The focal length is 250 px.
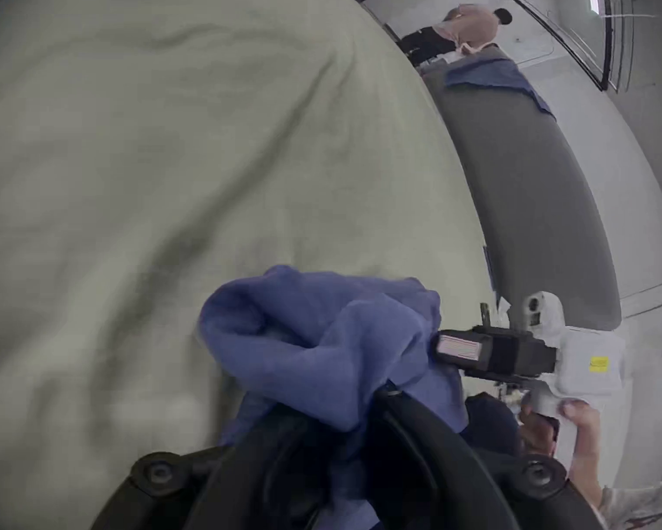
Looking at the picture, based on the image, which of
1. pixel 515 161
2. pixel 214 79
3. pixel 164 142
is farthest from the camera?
pixel 515 161

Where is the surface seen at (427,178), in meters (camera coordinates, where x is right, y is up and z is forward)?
(0.190, 0.173, 0.450)

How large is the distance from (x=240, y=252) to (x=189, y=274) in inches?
1.29

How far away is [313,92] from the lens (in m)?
0.224

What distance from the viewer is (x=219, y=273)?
124 mm

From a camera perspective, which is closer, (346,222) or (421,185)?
(346,222)

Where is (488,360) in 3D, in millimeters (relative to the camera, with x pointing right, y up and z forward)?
(151, -93, 196)

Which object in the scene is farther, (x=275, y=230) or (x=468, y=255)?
(x=468, y=255)

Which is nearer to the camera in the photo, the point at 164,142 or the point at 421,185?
the point at 164,142

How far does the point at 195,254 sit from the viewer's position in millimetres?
116

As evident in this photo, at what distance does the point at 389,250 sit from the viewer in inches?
10.29

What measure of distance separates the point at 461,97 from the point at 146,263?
4.519 feet

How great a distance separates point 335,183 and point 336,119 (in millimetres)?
92

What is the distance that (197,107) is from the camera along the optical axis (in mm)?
127

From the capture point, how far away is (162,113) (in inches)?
4.25

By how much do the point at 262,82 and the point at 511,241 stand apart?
0.953 m

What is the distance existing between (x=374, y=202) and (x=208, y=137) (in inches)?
7.15

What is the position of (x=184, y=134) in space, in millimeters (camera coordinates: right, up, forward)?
(-89, 77, 119)

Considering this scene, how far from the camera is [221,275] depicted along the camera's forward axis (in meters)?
0.124

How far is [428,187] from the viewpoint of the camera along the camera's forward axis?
43.5cm

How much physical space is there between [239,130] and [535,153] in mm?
1098

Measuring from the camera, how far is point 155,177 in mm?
104

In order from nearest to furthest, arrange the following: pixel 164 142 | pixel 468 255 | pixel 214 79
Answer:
pixel 164 142, pixel 214 79, pixel 468 255
